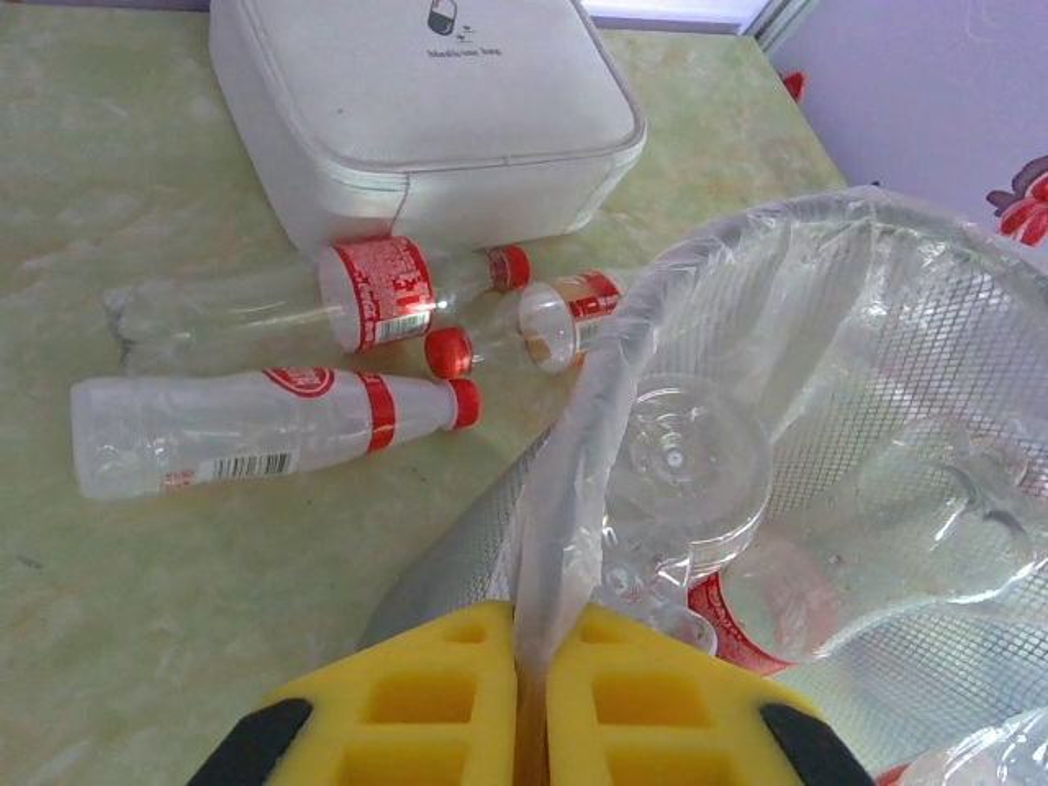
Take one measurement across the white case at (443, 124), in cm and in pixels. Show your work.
Physical span ≈ 27.5 cm
Endpoints: (236, 124), (644, 124)
Span in the image = 644 - 236 = 408 px
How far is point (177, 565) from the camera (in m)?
0.317
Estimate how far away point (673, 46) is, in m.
0.691
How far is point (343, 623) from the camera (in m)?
0.338
